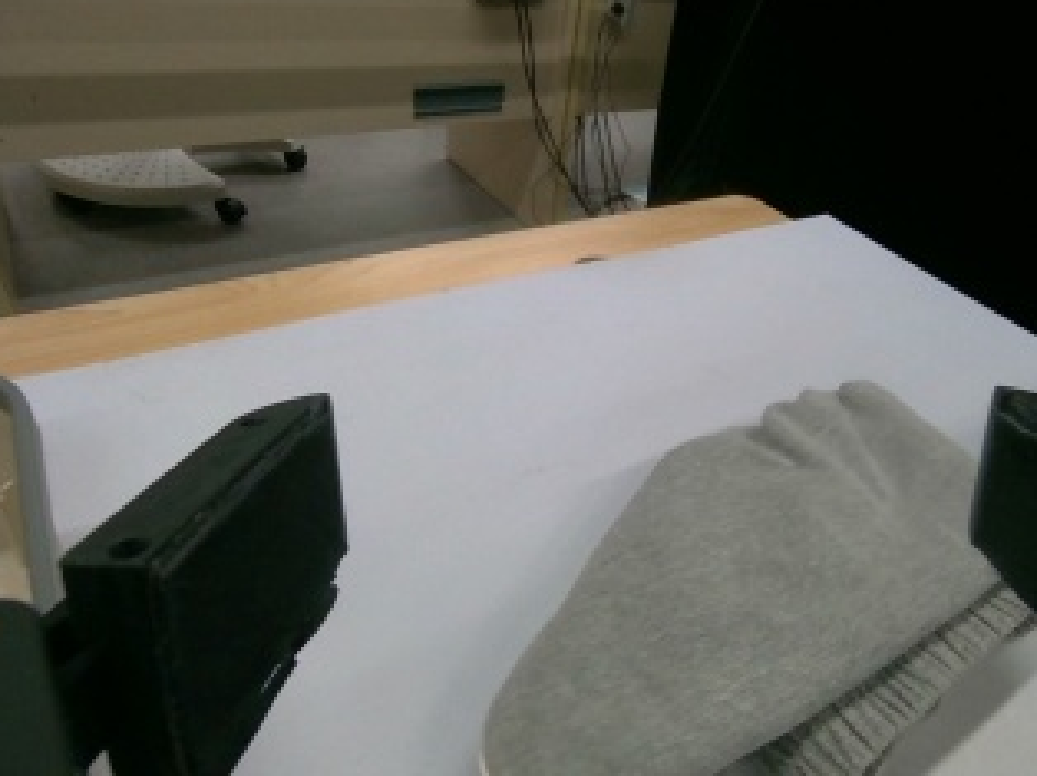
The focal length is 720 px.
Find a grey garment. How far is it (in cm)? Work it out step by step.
Location: (784, 569)
Edges: (612, 530), (901, 728)
Apparent span = sqrt((901 - 612)^2 + (728 - 530)^2) = 350 px
True span: about 11.9 cm
Depth = focal length * true span / apparent span = 720 * 11.9 / 350 = 24.5 cm
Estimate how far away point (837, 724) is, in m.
0.23
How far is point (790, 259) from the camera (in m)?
0.60
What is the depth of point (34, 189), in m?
1.73
